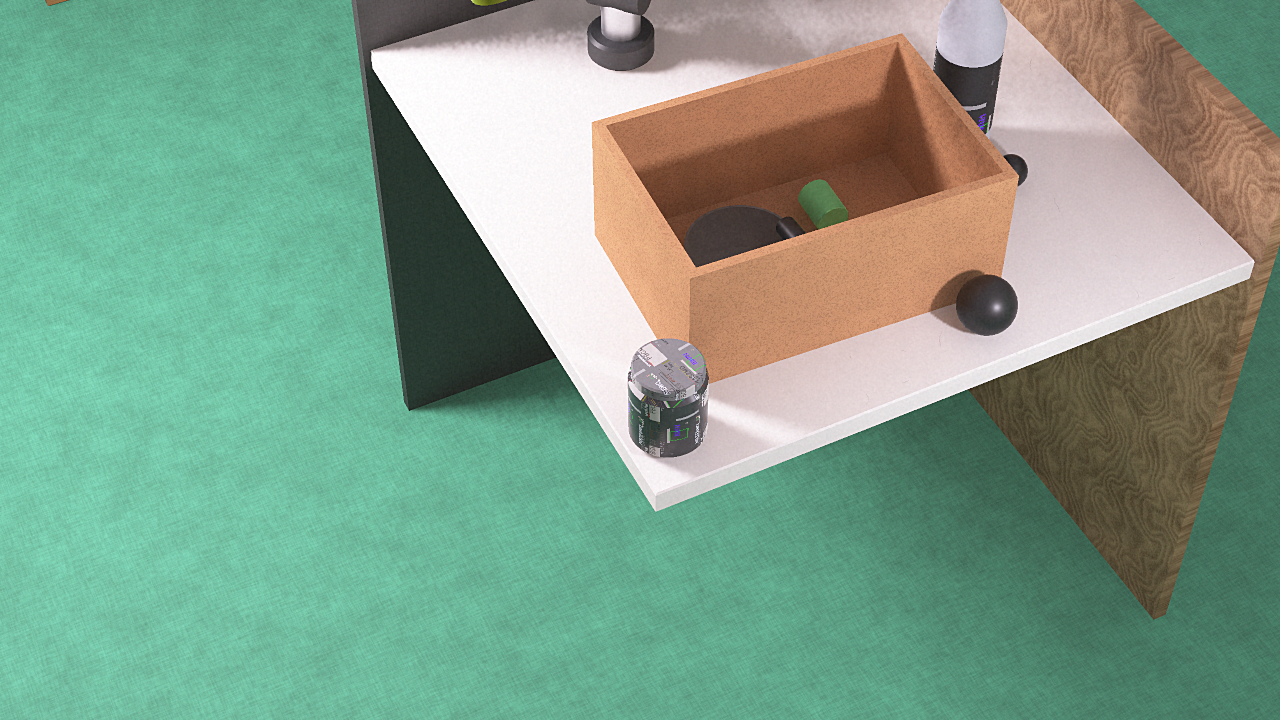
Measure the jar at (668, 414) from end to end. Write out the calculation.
Physical size ≈ 12.3 cm
Edge pixels: (668, 338), (668, 457)
Size in the image = 457 - 338 = 119 px
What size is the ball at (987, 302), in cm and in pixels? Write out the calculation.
Physical size ≈ 6.5 cm
Edge pixels: (987, 274), (987, 335)
Size in the image = 335 - 274 = 61 px
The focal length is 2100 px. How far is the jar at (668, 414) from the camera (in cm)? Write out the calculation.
Depth = focal length * physical size / size in the image = 2100 * 12.3 / 119 = 217.1 cm
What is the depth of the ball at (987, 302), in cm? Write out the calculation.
Depth = focal length * physical size / size in the image = 2100 * 6.5 / 61 = 223.8 cm
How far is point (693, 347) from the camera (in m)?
2.139
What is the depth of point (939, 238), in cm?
223.1
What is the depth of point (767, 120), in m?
2.367
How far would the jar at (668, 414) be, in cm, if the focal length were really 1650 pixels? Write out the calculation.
Depth = focal length * physical size / size in the image = 1650 * 12.3 / 119 = 170.5 cm
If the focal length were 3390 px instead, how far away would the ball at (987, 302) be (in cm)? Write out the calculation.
Depth = focal length * physical size / size in the image = 3390 * 6.5 / 61 = 361.2 cm
